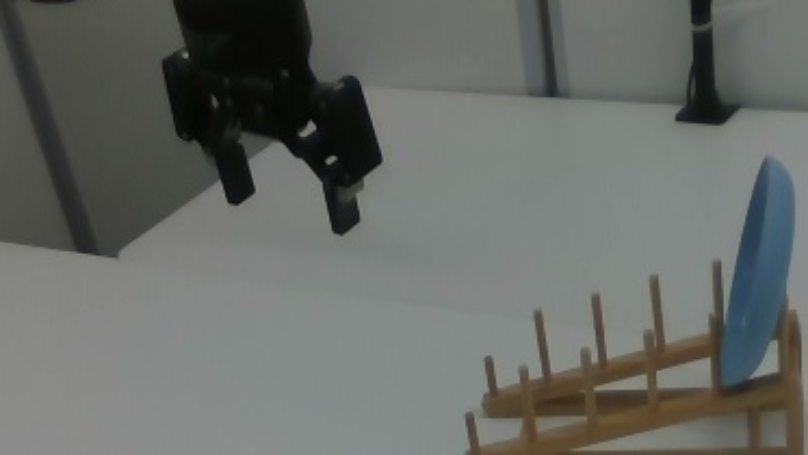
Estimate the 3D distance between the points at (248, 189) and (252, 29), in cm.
15.8
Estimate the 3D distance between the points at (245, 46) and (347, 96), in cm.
6.5
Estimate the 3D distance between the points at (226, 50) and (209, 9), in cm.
2.6
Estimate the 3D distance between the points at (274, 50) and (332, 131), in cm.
5.7
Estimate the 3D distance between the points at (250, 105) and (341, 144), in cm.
7.1
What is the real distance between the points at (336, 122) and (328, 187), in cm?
5.4
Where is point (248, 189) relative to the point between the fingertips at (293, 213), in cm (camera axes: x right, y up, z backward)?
-3.4, 1.9, -2.0
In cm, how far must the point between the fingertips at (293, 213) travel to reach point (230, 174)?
5.0
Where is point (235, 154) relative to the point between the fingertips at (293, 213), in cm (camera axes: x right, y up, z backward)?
-3.9, 3.9, -0.1
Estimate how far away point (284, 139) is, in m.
0.81
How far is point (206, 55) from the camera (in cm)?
76.7
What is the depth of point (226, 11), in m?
0.74
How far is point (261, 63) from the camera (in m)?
0.77
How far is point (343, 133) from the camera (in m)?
0.78
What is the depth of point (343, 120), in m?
0.78
